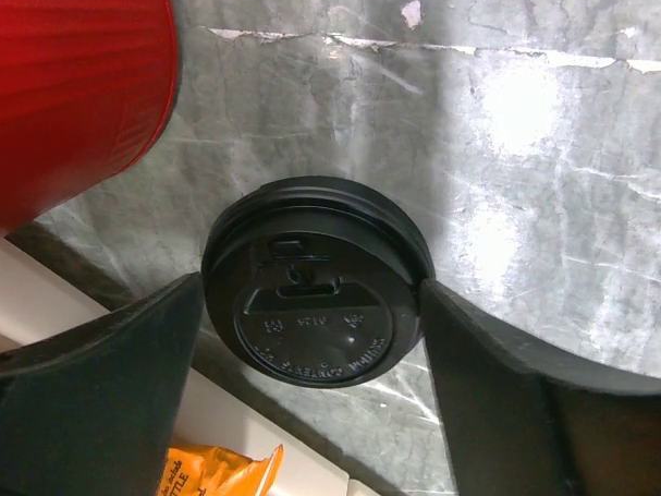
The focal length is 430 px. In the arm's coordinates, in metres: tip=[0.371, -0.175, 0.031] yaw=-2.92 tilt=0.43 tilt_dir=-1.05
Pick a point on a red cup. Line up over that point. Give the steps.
Red cup: at (80, 49)
Spot straight below the gripper: (311, 287)
Error right in the image ≈ -0.046 m
Error up in the image ≈ 0.078 m
Image right, in the arm's axes = (cos(yaw), sin(yaw)) = (cos(-2.92), sin(-2.92)) = (-0.976, -0.220)
Image up, in the arm's axes = (-sin(yaw), cos(yaw)) = (0.220, -0.976)
Move = error right · image right + error up · image up = -0.046 · (-0.976, -0.220) + 0.078 · (0.220, -0.976) = (0.062, -0.066) m
Goal = tip + move = (0.371, -0.175) + (0.062, -0.066) = (0.433, -0.241) m
Distance to move = √(0.062² + (-0.066)²) = 0.091 m
Lined up to begin with (within 0.02 m)? 0.091 ≥ 0.02, so no
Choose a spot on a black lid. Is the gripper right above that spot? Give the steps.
Black lid: at (316, 266)
Spot straight below the gripper: (311, 287)
Error right in the image ≈ 0.003 m
Error up in the image ≈ 0.014 m
Image right, in the arm's axes = (cos(yaw), sin(yaw)) = (cos(-2.92), sin(-2.92)) = (-0.976, -0.220)
Image up, in the arm's axes = (-sin(yaw), cos(yaw)) = (0.220, -0.976)
Move = error right · image right + error up · image up = 0.003 · (-0.976, -0.220) + 0.014 · (0.220, -0.976) = (0.000, -0.014) m
Goal = tip + move = (0.371, -0.175) + (0.000, -0.014) = (0.371, -0.189) m
Distance to move = √(0.000² + (-0.014)²) = 0.014 m
Lined up (within 0.02 m)? 0.014 < 0.02, so yes
